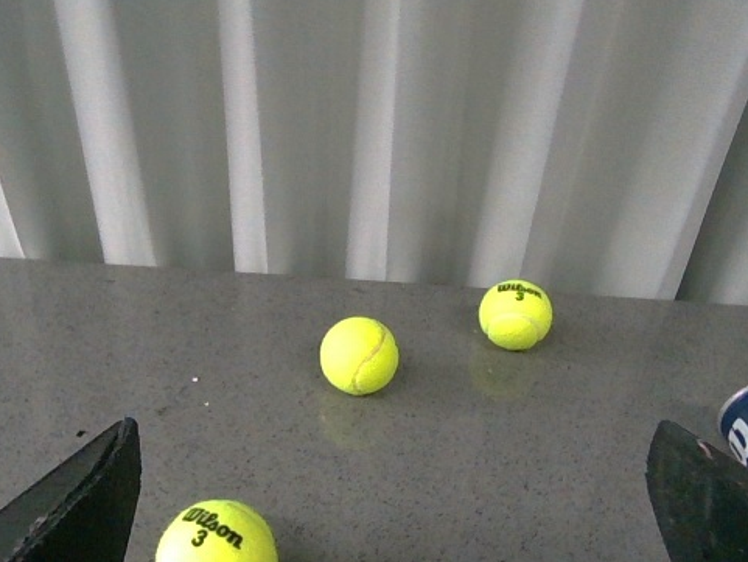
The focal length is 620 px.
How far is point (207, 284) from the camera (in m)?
0.70
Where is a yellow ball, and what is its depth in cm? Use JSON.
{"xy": [216, 551], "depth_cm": 32.4}
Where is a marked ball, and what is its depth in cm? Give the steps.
Location: (513, 313)
Endpoints: (479, 315), (552, 315)
Span in pixels = 552 - 479 = 73 px
Physical span ≈ 6.9 cm
Distance = focal length · physical span / span in pixels = 620 · 6.9 / 73 = 58.6 cm
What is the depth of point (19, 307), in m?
0.64
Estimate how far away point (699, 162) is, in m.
0.62
